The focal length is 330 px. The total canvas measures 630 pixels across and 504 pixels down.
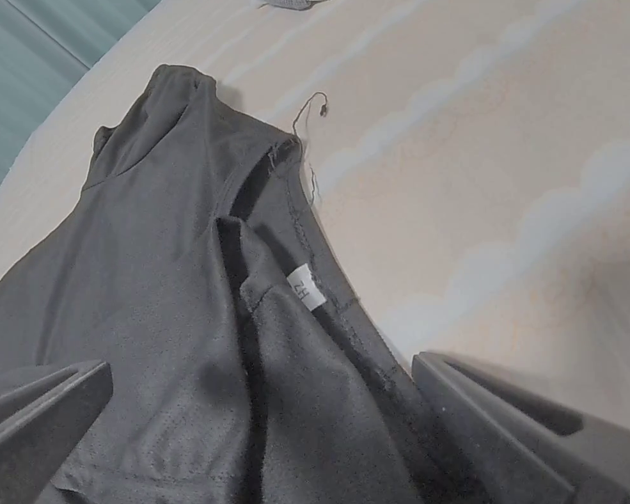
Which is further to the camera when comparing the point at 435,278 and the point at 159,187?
the point at 159,187

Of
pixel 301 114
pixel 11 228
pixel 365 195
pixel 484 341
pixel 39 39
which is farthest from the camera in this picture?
pixel 39 39

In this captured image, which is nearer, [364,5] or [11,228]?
[364,5]

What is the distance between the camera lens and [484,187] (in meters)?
0.113

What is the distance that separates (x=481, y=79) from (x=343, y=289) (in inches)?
4.31

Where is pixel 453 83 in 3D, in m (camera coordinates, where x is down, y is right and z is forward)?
(-0.074, 0.066, 0.137)

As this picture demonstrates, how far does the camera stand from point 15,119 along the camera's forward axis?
1246 mm

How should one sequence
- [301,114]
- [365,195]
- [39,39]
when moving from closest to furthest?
[365,195] < [301,114] < [39,39]

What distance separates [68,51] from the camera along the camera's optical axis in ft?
3.596

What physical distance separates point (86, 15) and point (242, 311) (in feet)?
5.500

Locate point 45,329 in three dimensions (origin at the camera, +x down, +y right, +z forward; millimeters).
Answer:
(71, -210, 212)

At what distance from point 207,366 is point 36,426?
7.3 cm

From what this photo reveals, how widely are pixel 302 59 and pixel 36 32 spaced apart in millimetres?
1681

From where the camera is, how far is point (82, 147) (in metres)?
0.402

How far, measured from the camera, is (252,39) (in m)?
0.263

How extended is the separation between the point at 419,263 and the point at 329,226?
42 millimetres

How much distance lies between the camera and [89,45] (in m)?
1.125

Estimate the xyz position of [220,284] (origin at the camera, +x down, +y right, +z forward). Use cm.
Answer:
(1.5, -3.9, 13.7)

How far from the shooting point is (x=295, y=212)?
0.490ft

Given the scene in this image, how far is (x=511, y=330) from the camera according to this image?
0.303ft

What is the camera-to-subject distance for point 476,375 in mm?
92

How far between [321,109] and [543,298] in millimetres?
140

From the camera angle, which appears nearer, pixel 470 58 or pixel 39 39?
pixel 470 58
